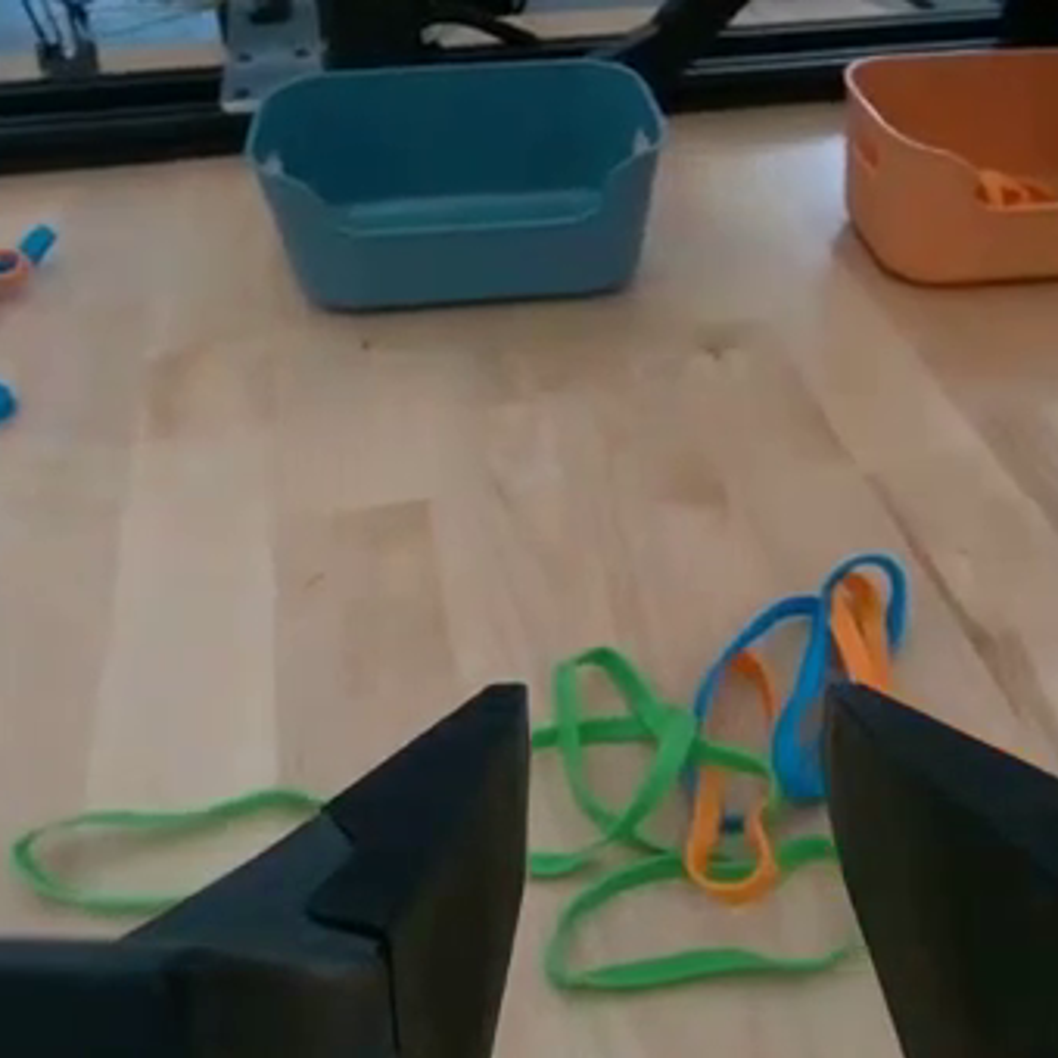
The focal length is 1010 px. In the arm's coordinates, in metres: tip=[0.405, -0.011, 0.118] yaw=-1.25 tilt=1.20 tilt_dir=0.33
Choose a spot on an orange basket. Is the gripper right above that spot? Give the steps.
Orange basket: at (1022, 113)
Spot straight below the gripper: below the image
Offset right in the image ~ 0.180 m
Offset up in the image ~ 0.403 m
Image right, in the arm's axes = (cos(yaw), sin(yaw)) = (cos(-1.25), sin(-1.25)) = (0.315, -0.949)
Image up, in the arm's axes = (-sin(yaw), cos(yaw)) = (0.949, 0.315)
Move = offset right * image right + offset up * image up = 0.180 * (0.315, -0.949) + 0.403 * (0.949, 0.315) = (0.439, -0.044) m
Target = tip + move = (0.405, -0.011) + (0.439, -0.044) = (0.844, -0.055) m
Length of the move = sqrt(0.439**2 + (-0.044)**2) = 0.441 m
Lined up (within 0.02 m)? 0.441 >= 0.02, so no
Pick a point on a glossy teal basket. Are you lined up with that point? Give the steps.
Glossy teal basket: at (452, 175)
Spot straight below the gripper: below the image
Offset right in the image ~ -0.073 m
Offset up in the image ~ 0.375 m
Image right, in the arm's axes = (cos(yaw), sin(yaw)) = (cos(-1.25), sin(-1.25)) = (0.315, -0.949)
Image up, in the arm's axes = (-sin(yaw), cos(yaw)) = (0.949, 0.315)
Move = offset right * image right + offset up * image up = -0.073 * (0.315, -0.949) + 0.375 * (0.949, 0.315) = (0.333, 0.187) m
Target = tip + move = (0.405, -0.011) + (0.333, 0.187) = (0.738, 0.176) m
Length of the move = sqrt(0.333**2 + 0.187**2) = 0.382 m
Lined up (within 0.02 m)? 0.382 >= 0.02, so no
